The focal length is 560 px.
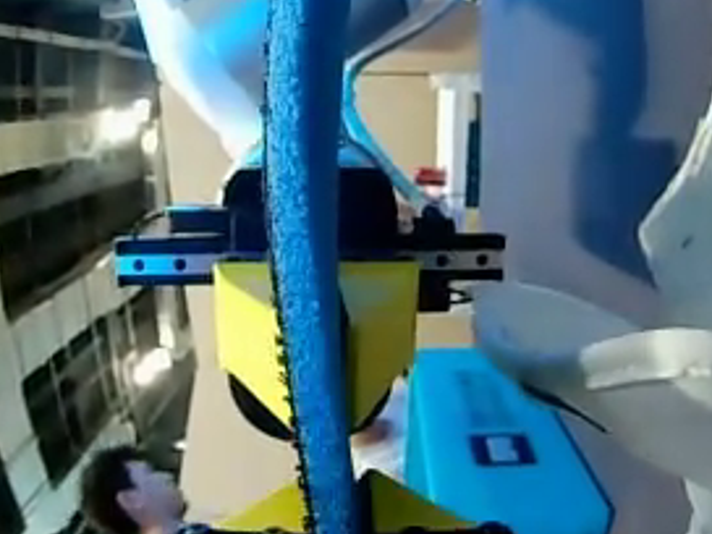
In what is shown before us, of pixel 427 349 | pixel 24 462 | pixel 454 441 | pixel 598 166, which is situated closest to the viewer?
pixel 598 166

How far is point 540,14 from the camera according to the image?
561mm

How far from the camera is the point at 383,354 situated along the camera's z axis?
11.1 centimetres

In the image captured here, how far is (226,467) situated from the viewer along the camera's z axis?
8.103 ft

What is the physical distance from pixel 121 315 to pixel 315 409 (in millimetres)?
6344

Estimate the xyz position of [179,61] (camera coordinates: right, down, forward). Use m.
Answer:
(-0.110, -0.129, 0.318)

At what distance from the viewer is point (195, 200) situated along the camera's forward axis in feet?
7.99

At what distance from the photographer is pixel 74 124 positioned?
16.332ft

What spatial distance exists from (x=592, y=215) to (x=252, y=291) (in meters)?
0.41

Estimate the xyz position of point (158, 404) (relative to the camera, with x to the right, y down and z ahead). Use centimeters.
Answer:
(-242.9, 170.0, 638.1)

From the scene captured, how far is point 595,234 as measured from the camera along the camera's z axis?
442mm

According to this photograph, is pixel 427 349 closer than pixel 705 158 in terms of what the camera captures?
No

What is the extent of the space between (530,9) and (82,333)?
564.1 cm

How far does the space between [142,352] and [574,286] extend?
6415mm

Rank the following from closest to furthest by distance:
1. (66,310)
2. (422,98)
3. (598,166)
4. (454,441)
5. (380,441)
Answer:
1. (598,166)
2. (454,441)
3. (380,441)
4. (422,98)
5. (66,310)

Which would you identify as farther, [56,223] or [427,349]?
[56,223]

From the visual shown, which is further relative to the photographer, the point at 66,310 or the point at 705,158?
the point at 66,310

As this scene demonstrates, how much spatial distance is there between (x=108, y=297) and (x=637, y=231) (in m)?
6.01

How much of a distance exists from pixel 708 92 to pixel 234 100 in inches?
11.10

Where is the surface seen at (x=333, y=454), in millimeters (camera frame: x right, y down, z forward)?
(-3, 25, 72)

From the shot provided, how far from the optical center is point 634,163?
362mm

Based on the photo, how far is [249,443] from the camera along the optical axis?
2513 millimetres

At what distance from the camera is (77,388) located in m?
5.14
